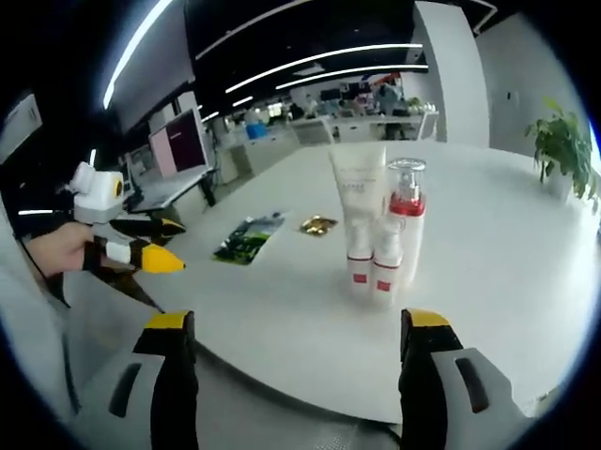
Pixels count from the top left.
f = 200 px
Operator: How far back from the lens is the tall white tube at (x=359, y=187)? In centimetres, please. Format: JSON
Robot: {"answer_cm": 19.5}
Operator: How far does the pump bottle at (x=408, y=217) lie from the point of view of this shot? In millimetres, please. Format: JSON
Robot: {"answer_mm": 174}
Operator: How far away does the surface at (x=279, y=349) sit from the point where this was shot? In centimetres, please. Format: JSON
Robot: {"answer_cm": 20.7}
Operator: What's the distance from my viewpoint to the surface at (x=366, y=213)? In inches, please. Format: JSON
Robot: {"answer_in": 7.6}
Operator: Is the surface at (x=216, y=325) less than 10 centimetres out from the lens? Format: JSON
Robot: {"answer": false}
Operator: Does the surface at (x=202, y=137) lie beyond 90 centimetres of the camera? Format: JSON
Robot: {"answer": false}
